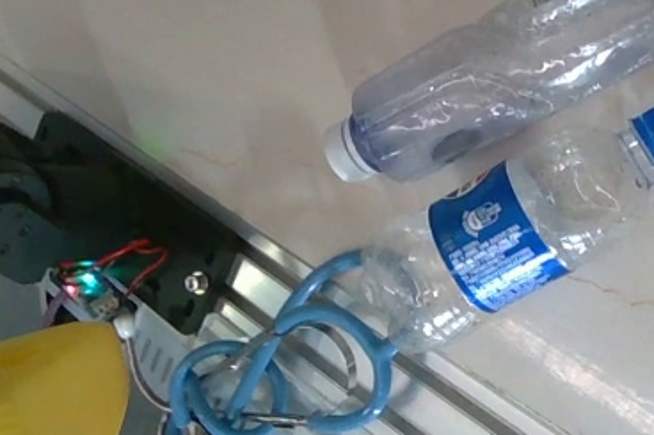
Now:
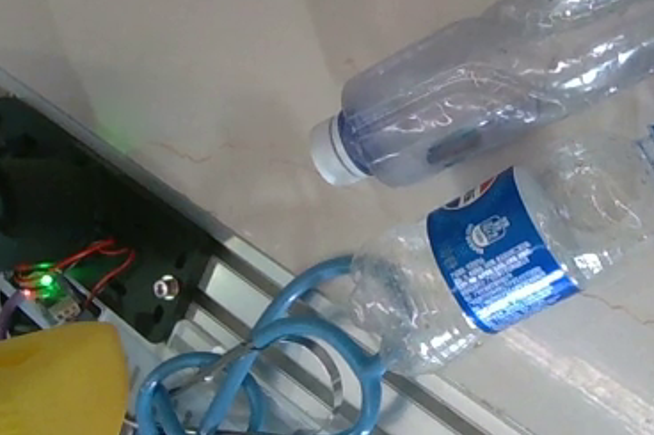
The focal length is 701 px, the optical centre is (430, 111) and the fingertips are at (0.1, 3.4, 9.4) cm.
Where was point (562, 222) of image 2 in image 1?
[549, 207]
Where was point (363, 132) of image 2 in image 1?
[371, 131]
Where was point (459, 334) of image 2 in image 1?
[459, 313]
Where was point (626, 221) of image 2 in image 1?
[606, 204]
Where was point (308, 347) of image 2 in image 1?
[325, 332]
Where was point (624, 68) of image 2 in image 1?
[604, 66]
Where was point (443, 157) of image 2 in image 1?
[445, 153]
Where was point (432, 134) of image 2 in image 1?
[433, 131]
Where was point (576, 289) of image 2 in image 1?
[564, 269]
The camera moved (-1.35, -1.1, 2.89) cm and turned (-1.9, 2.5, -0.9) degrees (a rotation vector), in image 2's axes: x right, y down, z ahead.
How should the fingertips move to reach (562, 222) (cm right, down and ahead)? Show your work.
Match in image 1: (549, 207)
Lens distortion: small
Without the rotation = (549, 207) rotated by (1.9, -2.5, 0.9) degrees = (516, 184)
Parallax in x = 516 - 562 = -46 px
Pixels from centre = 516 - 430 = 86 px
Depth = (focal length × move right - pixels from centre × move ahead) / parallax = (701 × (-1.35) - 86 × 2.89) / (-46) = (-946.35 - 248.54) / (-46) = -1194.89 / (-46) = 26.0 cm
Right of the camera = (x - centre x) × depth / focal length = (562 - 430) × 26.0 / 701 = 4.9 cm
Down from the camera = (y - centre y) × depth / focal length = (222 - 111) × 26.0 / 701 = 4.1 cm
Offset = (right, down, depth) - fingertips = (4.9, 4.1, 26.0) - (0.1, 3.4, 9.4) = (4.8, 0.7, 16.6) cm
Would the fingertips close on that exact spot? no
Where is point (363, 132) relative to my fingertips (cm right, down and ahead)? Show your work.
Match in image 1: (371, 131)
Lens distortion: small
Without the rotation = (371, 131) rotated by (1.9, -2.5, 0.9) degrees = (340, 107)
Parallax in y = 107 - 132 = -25 px
Pixels from centre = 107 - 111 = -4 px
Depth = (focal length × move down - pixels from centre × move ahead) / parallax = (701 × (-1.1) - (-4) × 2.89) / (-25) = (-771.1 - (-11.56)) / (-25) = -759.54 / (-25) = 30.4 cm
Right of the camera = (x - centre x) × depth / focal length = (363 - 430) × 30.4 / 701 = -2.9 cm
Down from the camera = (y - centre y) × depth / focal length = (132 - 111) × 30.4 / 701 = 0.9 cm
Offset = (right, down, depth) - fingertips = (-2.9, 0.9, 30.4) - (0.1, 3.4, 9.4) = (-3.0, -2.5, 21.0) cm
Would the fingertips close on that exact spot? no
